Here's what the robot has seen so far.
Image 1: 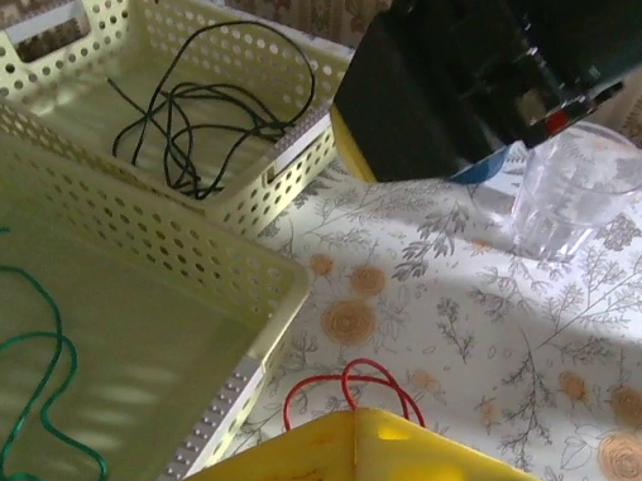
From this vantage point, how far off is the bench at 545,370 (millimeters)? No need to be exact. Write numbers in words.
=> three hundred thirty-four millimetres
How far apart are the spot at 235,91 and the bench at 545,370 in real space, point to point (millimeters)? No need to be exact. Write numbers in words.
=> three hundred ninety-seven millimetres
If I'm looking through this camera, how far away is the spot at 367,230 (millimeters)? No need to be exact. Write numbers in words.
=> four hundred fifteen millimetres
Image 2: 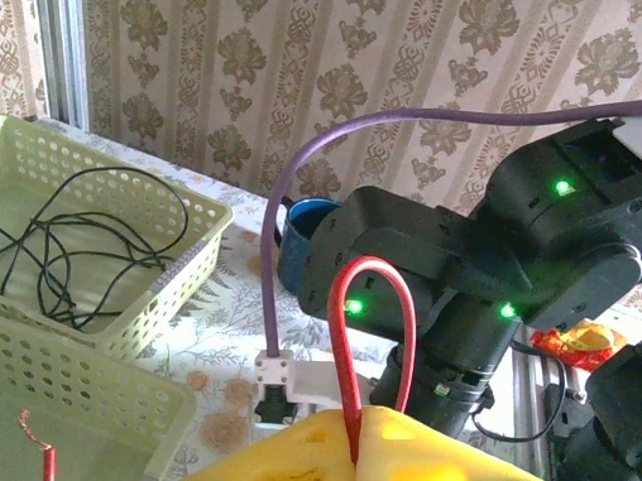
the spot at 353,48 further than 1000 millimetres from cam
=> nope
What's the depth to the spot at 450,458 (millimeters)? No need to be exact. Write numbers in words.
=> sixty-nine millimetres
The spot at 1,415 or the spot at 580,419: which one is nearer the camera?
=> the spot at 1,415
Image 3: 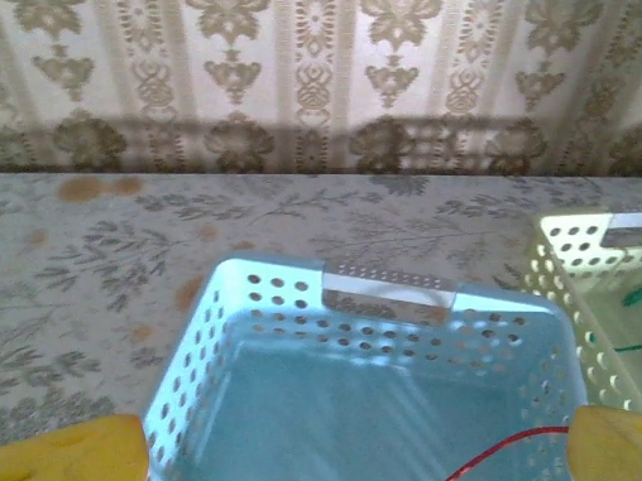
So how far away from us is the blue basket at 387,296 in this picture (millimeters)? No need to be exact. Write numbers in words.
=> two hundred ninety-four millimetres
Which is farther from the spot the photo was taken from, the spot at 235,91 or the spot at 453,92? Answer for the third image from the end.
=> the spot at 235,91
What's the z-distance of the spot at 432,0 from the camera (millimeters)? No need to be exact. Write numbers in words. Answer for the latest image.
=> four hundred five millimetres
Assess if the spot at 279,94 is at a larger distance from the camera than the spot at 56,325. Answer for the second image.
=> yep
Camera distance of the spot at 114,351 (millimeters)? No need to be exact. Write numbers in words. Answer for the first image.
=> three hundred thirty-two millimetres
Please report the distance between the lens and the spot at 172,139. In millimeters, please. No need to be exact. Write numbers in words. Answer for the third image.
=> four hundred eighty-five millimetres
